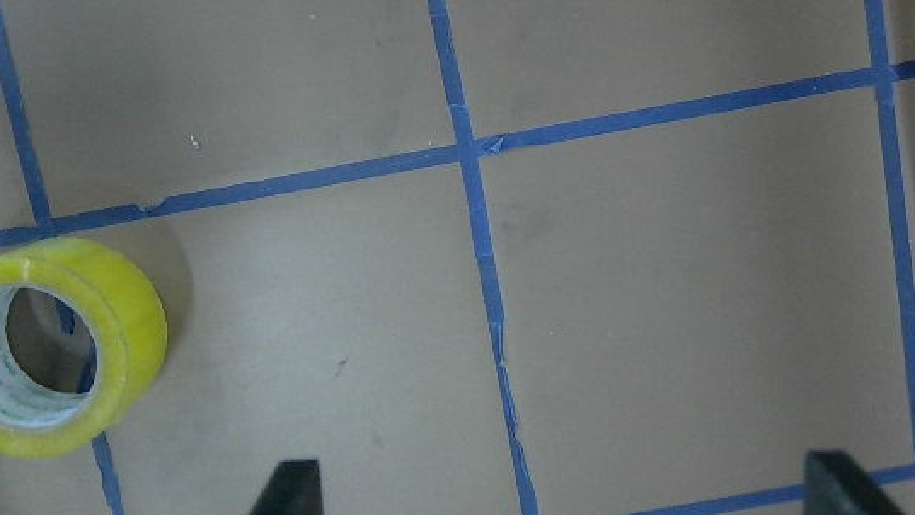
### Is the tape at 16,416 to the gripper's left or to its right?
Left.

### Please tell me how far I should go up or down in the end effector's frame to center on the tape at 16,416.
9.4 cm down.

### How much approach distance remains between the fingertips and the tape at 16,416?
25.8 cm.

